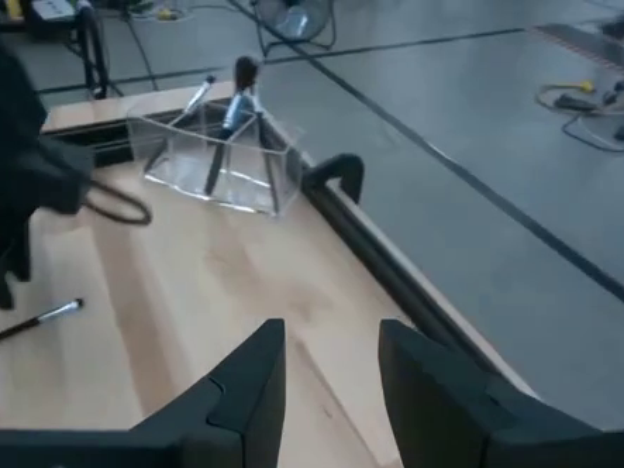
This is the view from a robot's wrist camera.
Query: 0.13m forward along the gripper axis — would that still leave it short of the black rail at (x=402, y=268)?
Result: Yes.
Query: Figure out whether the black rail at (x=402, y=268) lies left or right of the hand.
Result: I'm going with right.
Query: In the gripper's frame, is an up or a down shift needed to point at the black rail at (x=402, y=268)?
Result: Go down.
